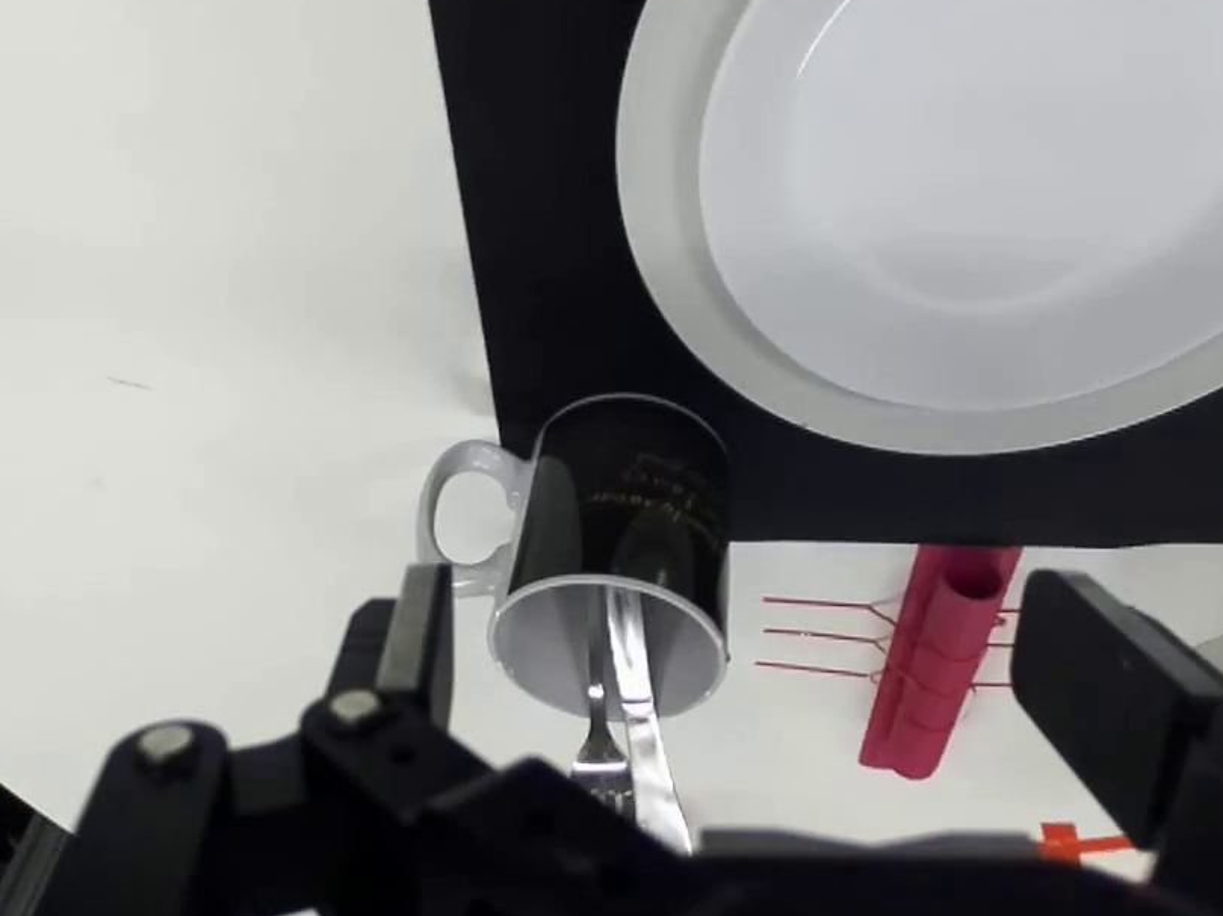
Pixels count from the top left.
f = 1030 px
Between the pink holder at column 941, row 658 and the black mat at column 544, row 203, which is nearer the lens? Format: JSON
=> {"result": "black mat"}
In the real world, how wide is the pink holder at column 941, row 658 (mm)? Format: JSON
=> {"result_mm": 44}
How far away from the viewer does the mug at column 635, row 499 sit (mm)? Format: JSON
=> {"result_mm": 376}
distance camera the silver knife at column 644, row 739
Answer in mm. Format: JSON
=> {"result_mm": 398}
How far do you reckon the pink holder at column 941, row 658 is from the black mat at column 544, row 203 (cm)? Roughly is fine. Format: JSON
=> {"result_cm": 28}
